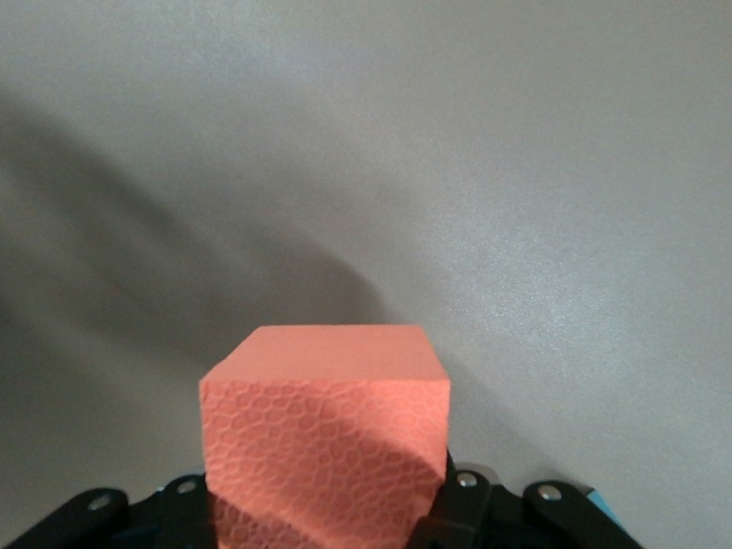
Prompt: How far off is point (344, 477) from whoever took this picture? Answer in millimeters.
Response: 105 mm.

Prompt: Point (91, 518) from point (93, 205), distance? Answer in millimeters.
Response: It's about 161 mm.

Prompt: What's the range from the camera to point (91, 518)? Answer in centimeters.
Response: It's roughly 9.9 cm from the lens.

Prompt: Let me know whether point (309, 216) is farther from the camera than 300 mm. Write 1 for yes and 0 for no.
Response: 0

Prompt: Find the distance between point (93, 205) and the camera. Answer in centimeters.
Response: Approximately 21.4 cm.

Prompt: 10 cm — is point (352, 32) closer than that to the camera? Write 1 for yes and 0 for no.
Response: 0

